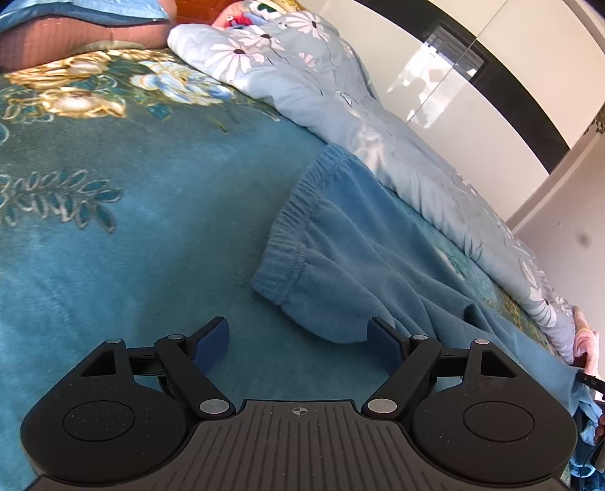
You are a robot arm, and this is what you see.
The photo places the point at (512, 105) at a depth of 1193 mm.
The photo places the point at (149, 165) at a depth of 213 mm.
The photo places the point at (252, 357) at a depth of 155 mm.
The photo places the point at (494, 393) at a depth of 57 mm.
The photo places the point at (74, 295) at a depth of 114 mm.
